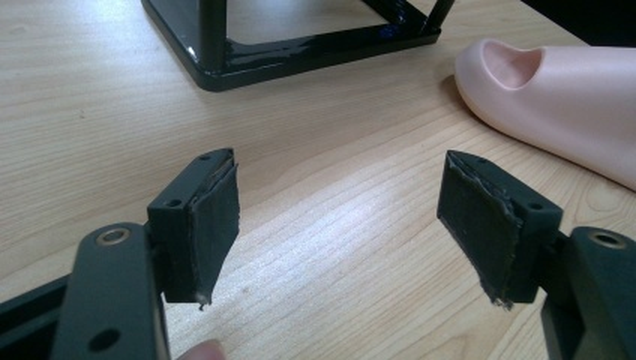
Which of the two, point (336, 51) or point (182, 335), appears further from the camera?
point (336, 51)

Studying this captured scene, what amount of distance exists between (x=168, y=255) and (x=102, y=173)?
0.121 meters

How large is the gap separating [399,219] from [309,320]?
8.1 cm

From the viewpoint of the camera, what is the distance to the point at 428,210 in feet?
0.671

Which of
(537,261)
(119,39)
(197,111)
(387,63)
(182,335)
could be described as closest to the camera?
(537,261)

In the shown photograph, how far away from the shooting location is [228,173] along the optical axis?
98mm

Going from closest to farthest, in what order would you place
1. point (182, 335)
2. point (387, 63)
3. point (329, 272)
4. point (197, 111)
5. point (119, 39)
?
1. point (182, 335)
2. point (329, 272)
3. point (197, 111)
4. point (119, 39)
5. point (387, 63)

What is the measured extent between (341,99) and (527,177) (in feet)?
0.511

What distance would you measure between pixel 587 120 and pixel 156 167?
307 mm

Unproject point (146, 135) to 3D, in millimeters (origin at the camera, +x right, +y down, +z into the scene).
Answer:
(-99, -26, 187)

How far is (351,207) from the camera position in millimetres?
192

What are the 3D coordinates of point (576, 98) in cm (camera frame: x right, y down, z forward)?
(19.6, -6.2, 24.4)

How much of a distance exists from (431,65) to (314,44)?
0.125m

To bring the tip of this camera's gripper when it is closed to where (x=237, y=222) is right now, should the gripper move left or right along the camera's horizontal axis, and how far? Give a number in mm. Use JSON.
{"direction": "left", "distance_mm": 32}

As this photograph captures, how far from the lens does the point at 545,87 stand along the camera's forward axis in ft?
0.810

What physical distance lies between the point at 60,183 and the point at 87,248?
12.1 centimetres

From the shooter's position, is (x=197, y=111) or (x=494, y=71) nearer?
(x=197, y=111)

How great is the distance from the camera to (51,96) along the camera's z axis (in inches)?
7.38

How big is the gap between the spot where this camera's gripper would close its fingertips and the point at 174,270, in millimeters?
56

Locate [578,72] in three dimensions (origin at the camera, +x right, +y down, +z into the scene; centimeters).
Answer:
(19.6, -8.1, 24.4)

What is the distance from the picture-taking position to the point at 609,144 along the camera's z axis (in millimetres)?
253

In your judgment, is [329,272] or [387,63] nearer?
[329,272]

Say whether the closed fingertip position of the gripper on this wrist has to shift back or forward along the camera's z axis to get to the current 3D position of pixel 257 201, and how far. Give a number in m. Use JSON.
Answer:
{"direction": "forward", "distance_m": 0.071}

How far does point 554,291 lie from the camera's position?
70 millimetres

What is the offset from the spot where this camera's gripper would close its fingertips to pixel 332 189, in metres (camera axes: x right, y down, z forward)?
(0.004, 0.010, 0.088)

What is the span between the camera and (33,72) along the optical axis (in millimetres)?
195

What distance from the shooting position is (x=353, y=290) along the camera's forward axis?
0.530 feet
